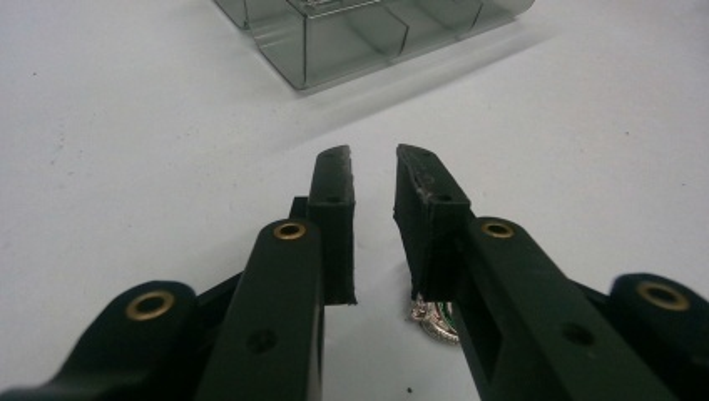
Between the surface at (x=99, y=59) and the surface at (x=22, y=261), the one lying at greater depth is the surface at (x=99, y=59).
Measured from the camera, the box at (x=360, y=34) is 17.3 cm away.
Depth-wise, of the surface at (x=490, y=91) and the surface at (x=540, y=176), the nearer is the surface at (x=540, y=176).
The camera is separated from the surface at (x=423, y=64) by 21.5 cm.
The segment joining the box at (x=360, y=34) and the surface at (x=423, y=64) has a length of 5.7 cm.
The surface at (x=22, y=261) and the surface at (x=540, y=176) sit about 21.1 cm from each other.
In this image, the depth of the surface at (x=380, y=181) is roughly 16.1 cm.
